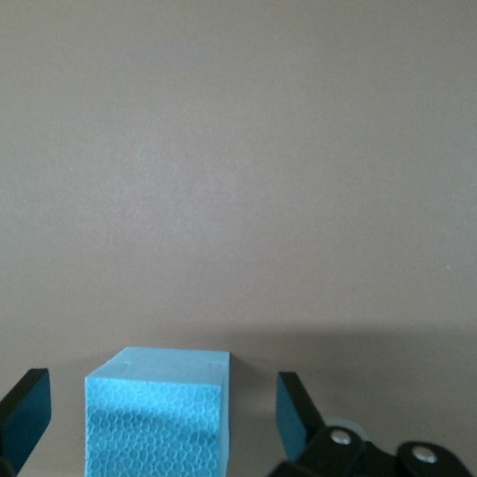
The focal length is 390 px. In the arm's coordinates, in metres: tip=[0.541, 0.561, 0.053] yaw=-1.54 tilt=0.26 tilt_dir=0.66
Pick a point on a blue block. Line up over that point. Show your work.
Blue block: pixel (158, 417)
Going straight down, the gripper lands at: (166, 379)
Error right in the picture ≈ -0.002 m
Error up in the picture ≈ -0.014 m
Picture right, in the arm's axes = (cos(yaw), sin(yaw)) = (cos(-1.54), sin(-1.54)) = (0.031, -1.000)
Picture up, in the arm's axes = (-sin(yaw), cos(yaw)) = (1.000, 0.031)
Move = error right * picture right + error up * picture up = -0.002 * (0.031, -1.000) + (-0.014) * (1.000, 0.031) = (-0.014, 0.002) m
Goal = tip + move = (0.541, 0.561) + (-0.014, 0.002) = (0.527, 0.563) m
Distance to move = sqrt((-0.014)^2 + 0.002^2) = 0.014 m
Lined up to begin with (within 0.02 m)? 0.014 < 0.02, so yes
